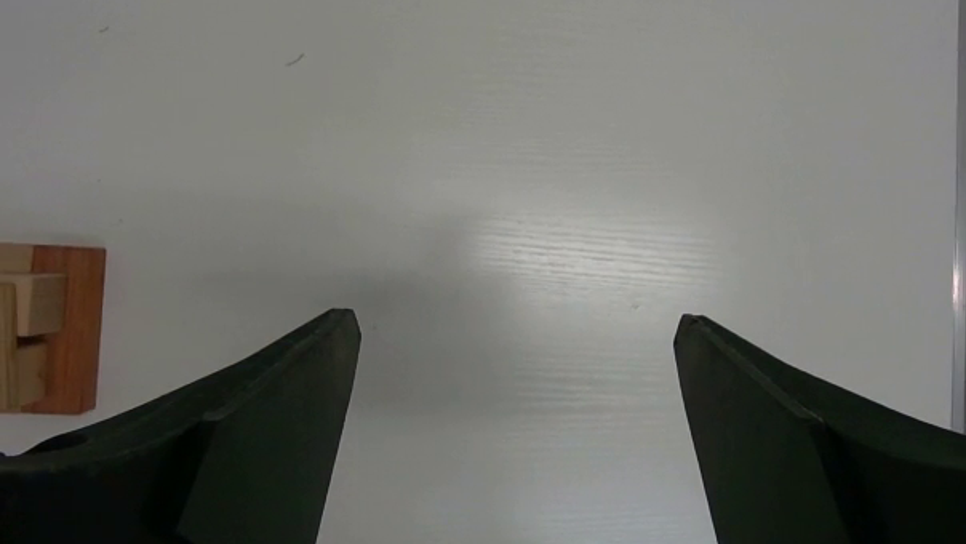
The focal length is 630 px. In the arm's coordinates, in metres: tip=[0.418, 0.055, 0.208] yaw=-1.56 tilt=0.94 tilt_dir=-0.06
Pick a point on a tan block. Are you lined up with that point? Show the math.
Tan block: pixel (37, 290)
Going straight down, the gripper lands at: (481, 304)
Gap right in the picture ~ -0.221 m
Gap up in the picture ~ 0.010 m
Picture right, in the arm's axes = (cos(yaw), sin(yaw)) = (cos(-1.56), sin(-1.56)) = (0.011, -1.000)
Picture up, in the arm's axes = (-sin(yaw), cos(yaw)) = (1.000, 0.011)
Move = gap right * picture right + gap up * picture up = -0.221 * (0.011, -1.000) + 0.010 * (1.000, 0.011) = (0.008, 0.221) m
New position = tip + move = (0.418, 0.055) + (0.008, 0.221) = (0.426, 0.276) m
Distance to move = sqrt(0.008**2 + 0.221**2) = 0.221 m
Lined up (within 0.02 m)? 0.221 >= 0.02, so no
